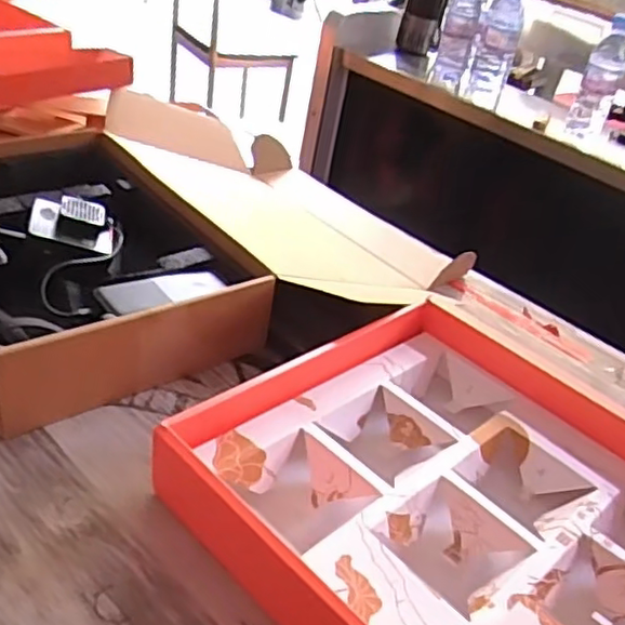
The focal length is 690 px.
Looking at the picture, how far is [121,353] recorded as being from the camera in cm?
57.8

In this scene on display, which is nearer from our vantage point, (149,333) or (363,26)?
(149,333)

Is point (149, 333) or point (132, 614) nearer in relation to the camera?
point (132, 614)

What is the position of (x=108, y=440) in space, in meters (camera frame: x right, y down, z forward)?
(-0.165, 0.104, 0.559)

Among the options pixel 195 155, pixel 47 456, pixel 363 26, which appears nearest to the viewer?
pixel 47 456

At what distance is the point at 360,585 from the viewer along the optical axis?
17.16 inches

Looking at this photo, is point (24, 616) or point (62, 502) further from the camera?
point (62, 502)

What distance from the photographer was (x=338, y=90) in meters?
1.42

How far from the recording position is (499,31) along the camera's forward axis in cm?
122.5

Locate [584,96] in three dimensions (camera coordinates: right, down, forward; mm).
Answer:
(422, -334, 1091)

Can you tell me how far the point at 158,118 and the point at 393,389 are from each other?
2.076 feet

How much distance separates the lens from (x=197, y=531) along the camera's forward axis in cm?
48.8

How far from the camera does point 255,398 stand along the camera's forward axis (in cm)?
54.5

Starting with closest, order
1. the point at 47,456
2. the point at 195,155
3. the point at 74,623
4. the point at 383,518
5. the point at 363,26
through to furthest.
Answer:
1. the point at 74,623
2. the point at 383,518
3. the point at 47,456
4. the point at 195,155
5. the point at 363,26

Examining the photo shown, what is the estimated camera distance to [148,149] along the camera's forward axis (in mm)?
1032

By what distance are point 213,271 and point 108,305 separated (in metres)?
0.12

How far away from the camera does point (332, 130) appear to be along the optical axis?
1.46 metres

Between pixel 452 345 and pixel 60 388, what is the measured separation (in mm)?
364

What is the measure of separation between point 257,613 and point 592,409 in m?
0.34

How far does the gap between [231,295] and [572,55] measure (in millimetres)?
1154

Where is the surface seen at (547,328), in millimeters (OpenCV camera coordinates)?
(276, 19, 815)

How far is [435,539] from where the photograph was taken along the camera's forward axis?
1.668ft

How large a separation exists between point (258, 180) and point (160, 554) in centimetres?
69.3
